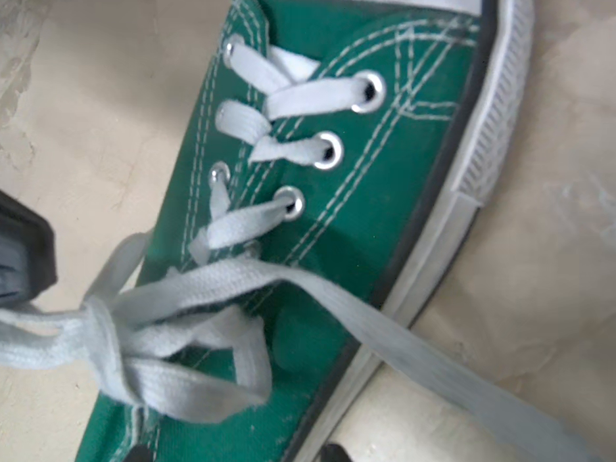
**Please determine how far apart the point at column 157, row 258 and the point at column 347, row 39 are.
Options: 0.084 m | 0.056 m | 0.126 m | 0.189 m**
0.084 m

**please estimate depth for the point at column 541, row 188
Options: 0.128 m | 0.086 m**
0.128 m

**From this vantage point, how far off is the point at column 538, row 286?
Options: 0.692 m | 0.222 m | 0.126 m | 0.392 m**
0.126 m

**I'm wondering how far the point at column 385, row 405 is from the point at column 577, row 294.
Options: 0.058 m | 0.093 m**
0.058 m

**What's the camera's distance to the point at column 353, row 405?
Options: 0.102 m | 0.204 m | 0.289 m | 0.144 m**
0.144 m

